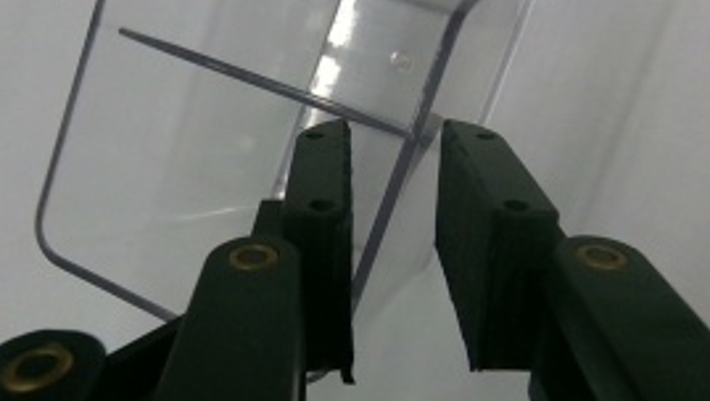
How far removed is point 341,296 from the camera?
83 mm

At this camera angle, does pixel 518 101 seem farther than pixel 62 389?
Yes

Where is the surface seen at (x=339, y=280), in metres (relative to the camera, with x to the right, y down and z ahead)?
(-0.002, 0.012, 0.082)

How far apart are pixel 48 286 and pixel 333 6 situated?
0.525 ft

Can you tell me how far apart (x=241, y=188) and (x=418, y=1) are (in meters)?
0.089

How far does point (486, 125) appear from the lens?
18.1cm

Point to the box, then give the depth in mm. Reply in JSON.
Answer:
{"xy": [196, 117], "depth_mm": 208}

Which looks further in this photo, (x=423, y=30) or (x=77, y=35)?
(x=77, y=35)

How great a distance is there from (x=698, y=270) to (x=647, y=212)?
22 millimetres

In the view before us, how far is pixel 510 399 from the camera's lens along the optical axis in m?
0.183

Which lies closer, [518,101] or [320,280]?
[320,280]

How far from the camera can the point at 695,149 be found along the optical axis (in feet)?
0.539

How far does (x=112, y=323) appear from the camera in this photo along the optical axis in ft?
0.738

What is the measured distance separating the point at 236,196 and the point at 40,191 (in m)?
0.087

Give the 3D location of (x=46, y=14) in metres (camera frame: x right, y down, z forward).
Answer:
(-0.124, -0.075, 0.228)

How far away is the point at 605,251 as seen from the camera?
0.076 metres

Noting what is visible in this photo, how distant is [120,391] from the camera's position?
6.3 cm

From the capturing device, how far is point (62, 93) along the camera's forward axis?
8.95 inches
